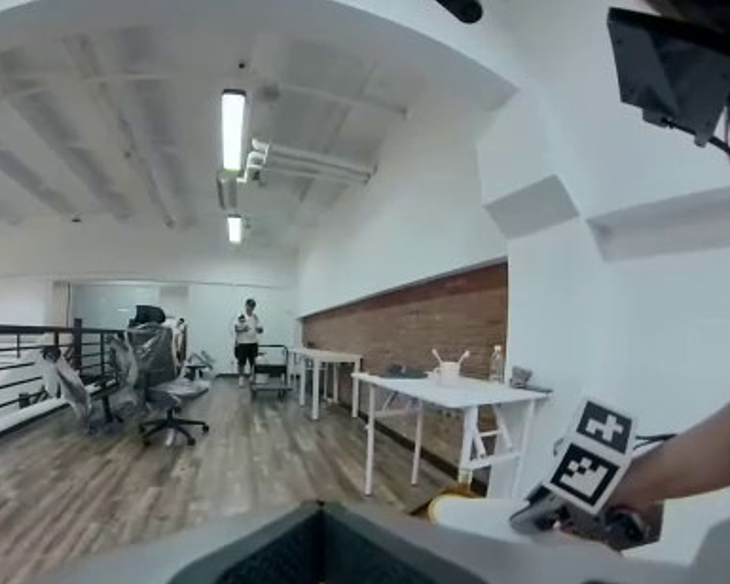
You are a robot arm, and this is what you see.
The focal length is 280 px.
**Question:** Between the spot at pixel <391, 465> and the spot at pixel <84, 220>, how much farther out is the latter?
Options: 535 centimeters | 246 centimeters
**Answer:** 246 centimeters

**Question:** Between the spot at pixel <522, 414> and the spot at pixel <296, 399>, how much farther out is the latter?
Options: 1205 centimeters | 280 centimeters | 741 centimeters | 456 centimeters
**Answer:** 280 centimeters

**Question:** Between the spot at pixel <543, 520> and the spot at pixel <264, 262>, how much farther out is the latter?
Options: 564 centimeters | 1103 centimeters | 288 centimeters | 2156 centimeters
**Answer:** 564 centimeters

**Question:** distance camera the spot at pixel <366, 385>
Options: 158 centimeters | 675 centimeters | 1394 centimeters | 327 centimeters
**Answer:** 327 centimeters

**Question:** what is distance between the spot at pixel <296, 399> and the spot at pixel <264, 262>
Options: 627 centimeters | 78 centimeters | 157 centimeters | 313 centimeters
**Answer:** 313 centimeters

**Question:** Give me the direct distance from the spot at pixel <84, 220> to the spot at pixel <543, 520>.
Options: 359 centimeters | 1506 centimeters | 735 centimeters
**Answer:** 735 centimeters

